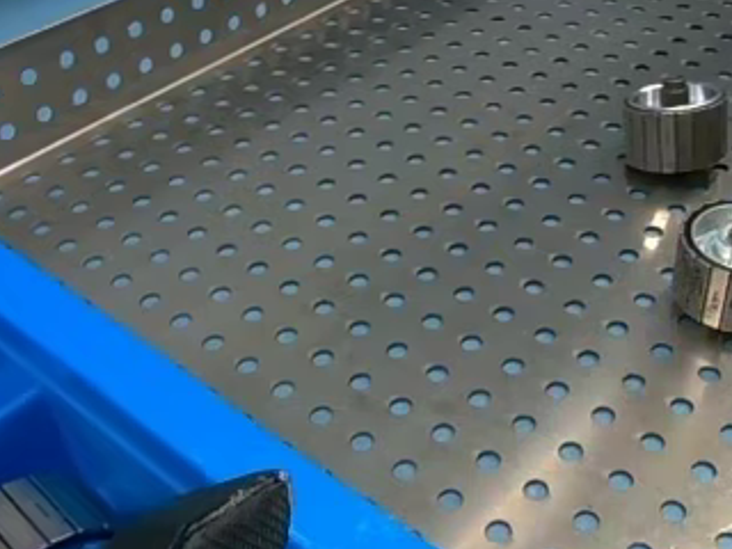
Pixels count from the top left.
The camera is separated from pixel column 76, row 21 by 36.4 cm.
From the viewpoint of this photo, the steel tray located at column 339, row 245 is 31.5 cm away.
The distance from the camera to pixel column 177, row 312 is 29.7 cm.
